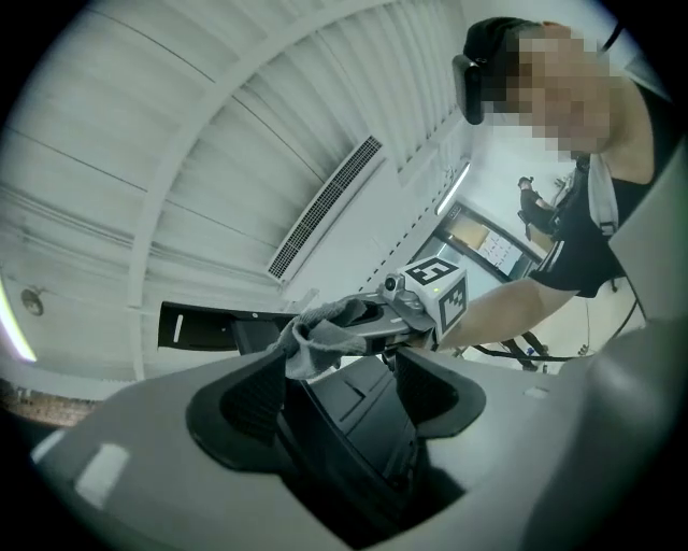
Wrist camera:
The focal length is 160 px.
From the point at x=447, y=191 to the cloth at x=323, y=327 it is 3.1 m.
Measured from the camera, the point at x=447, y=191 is 2.3 m away.
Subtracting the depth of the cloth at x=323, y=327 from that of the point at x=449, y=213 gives 3.1 m.
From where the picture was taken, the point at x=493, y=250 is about 2.7 m away.
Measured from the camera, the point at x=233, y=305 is 1.5 m away.
